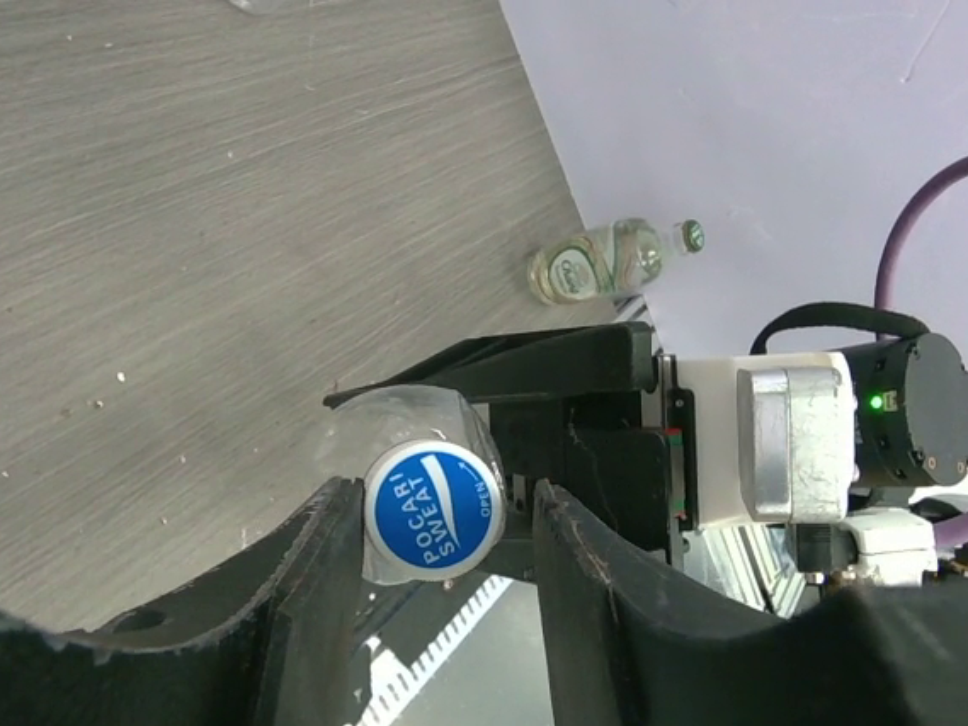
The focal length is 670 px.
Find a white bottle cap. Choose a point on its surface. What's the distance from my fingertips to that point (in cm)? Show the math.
Where the fingertips would meet: pixel (447, 493), depth ≈ 14.9 cm
White bottle cap: pixel (432, 510), depth ≈ 13.9 cm
Forward = object depth - fingertip depth = 13.9 - 14.9 = -1.0 cm
Right of the fingertips ≈ -0.3 cm
Down from the fingertips ≈ 0.2 cm
Distance = sqrt(forward^2 + right^2 + down^2) = sqrt((-1.0)^2 + (-0.3)^2 + 0.2^2) = 1.1 cm
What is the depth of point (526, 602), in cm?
62.5
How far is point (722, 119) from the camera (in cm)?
64.7
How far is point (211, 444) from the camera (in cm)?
43.3
